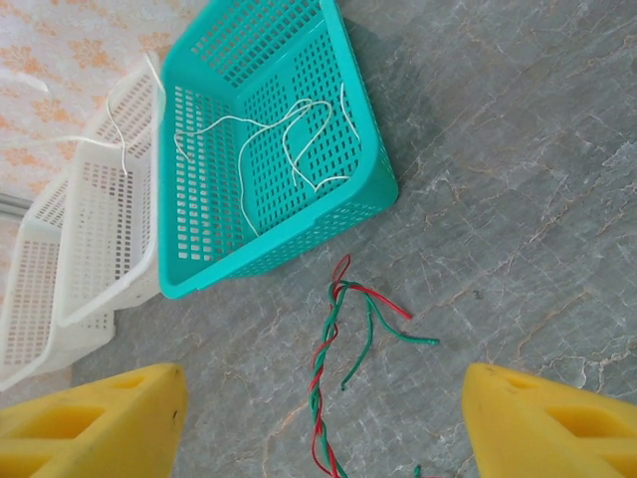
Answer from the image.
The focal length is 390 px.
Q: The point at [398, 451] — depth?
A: 30.1 centimeters
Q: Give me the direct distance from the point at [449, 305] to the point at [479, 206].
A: 8.1 centimeters
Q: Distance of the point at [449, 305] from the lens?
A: 30.3 centimeters
